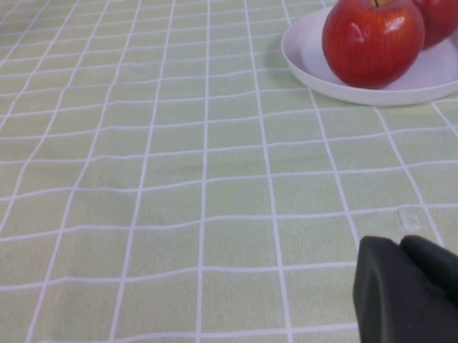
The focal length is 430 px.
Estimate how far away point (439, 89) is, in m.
0.338
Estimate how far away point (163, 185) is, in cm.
31.3
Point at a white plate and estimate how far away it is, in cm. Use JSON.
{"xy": [430, 80], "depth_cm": 37.6}
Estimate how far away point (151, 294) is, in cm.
24.7
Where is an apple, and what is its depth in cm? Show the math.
Position in the image: (373, 38)
Opposite edges: (322, 44), (423, 44)
Span in the image = 423 - 322 = 101 px
True span ~ 7.8 cm
Depth = focal length * true span / span in the image = 430 * 7.8 / 101 = 33.2 cm
